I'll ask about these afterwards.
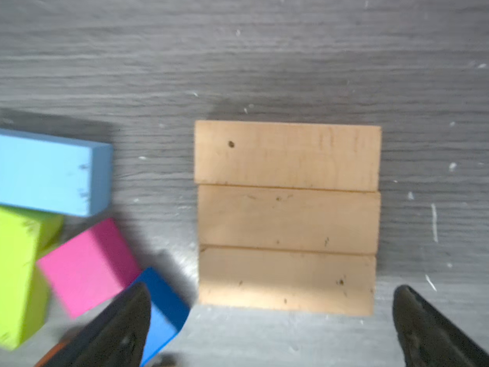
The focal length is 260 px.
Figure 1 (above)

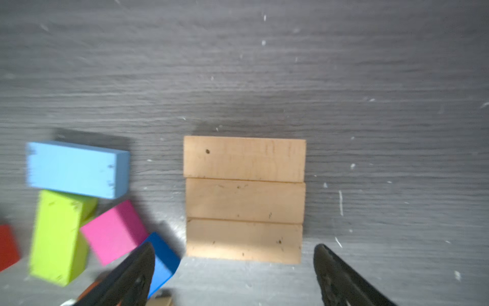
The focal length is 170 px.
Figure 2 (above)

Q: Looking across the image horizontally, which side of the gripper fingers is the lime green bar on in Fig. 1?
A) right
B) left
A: B) left
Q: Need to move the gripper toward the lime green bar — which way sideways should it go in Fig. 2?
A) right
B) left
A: B) left
